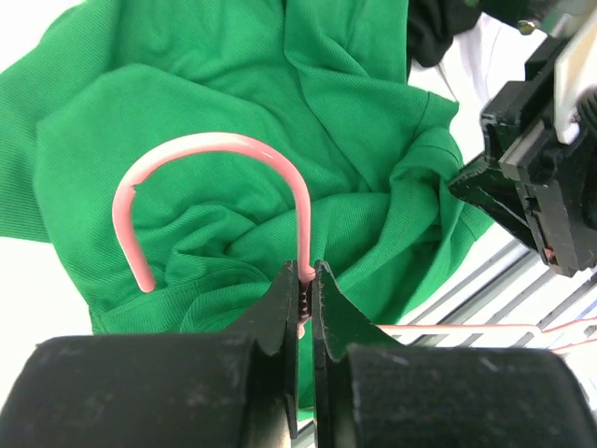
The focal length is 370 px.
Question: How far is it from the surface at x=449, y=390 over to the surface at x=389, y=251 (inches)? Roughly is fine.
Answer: It comes to 9 inches.

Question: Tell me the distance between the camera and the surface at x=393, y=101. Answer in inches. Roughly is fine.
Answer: Its depth is about 10 inches.

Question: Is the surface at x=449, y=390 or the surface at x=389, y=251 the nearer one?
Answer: The surface at x=449, y=390 is closer.

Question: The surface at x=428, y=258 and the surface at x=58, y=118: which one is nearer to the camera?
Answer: The surface at x=58, y=118 is in front.

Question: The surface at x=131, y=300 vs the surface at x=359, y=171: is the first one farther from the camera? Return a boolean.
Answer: false

